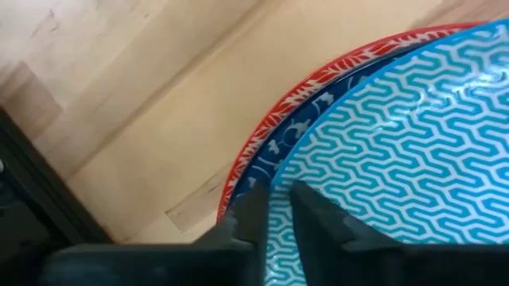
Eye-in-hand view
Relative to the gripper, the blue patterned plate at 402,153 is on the right.
